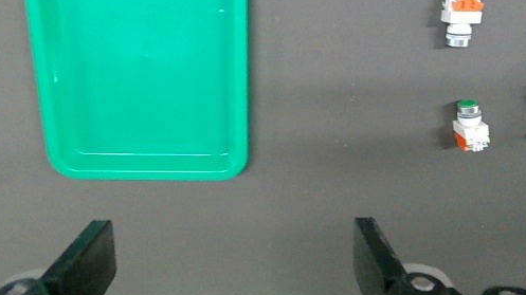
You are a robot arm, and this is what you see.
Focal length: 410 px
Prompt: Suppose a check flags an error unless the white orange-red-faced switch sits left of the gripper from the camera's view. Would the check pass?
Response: No

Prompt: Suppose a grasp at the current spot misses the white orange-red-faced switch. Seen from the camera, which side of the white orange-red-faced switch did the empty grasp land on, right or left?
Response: Left

